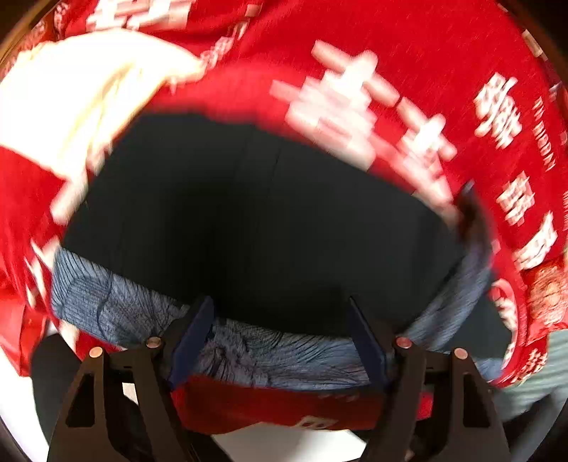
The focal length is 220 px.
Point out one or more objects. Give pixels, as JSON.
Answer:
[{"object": "cream cloth", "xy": [82, 96]}]

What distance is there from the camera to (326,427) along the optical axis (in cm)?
16.3

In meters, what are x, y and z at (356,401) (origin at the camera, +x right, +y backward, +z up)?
(0.073, -0.156, -0.150)

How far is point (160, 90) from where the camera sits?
0.208m

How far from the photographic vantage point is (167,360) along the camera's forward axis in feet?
0.196

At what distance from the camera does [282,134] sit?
154 millimetres

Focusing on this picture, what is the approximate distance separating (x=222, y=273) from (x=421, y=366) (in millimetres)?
107

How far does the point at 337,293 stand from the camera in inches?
5.36

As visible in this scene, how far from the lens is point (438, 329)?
5.44 inches

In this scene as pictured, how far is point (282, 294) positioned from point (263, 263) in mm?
21

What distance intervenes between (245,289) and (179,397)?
0.104 metres

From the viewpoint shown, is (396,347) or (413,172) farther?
(413,172)

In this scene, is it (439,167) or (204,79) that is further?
(439,167)

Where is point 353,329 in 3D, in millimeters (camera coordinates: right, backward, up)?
(37, -97, -43)

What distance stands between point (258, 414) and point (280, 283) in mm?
120

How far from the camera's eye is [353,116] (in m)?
0.280

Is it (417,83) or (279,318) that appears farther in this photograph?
(417,83)

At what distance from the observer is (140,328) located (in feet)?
0.322
